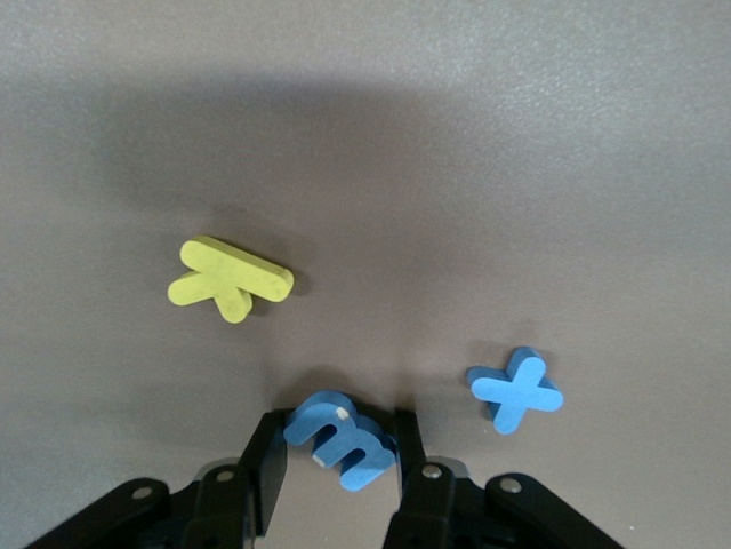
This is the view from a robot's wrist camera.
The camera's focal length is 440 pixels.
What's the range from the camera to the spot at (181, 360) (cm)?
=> 14.9 centimetres
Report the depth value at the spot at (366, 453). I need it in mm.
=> 151 millimetres
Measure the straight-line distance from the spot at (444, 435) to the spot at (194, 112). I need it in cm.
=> 13.1 centimetres
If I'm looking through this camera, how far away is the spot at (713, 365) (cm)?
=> 14.2 centimetres
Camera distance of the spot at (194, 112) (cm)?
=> 12.2 centimetres
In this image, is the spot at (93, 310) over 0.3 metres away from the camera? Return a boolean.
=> False
